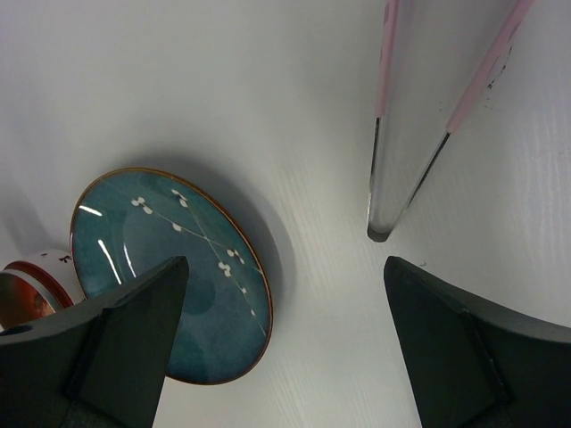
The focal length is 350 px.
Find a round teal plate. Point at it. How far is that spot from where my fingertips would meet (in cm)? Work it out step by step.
Where the fingertips would meet: at (284, 263), depth ≈ 14.9 cm
Round teal plate: at (139, 218), depth ≈ 31.3 cm
Ahead = object depth - fingertip depth = 31.3 - 14.9 = 16.4 cm
Right of the fingertips ≈ -13.3 cm
Down from the fingertips ≈ -1.9 cm
Straight-line distance = √(ahead² + right² + down²) = √(16.4² + (-13.3)² + (-1.9)²) = 21.2 cm
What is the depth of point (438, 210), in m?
0.23
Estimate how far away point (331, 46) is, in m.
0.22
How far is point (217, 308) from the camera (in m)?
0.32
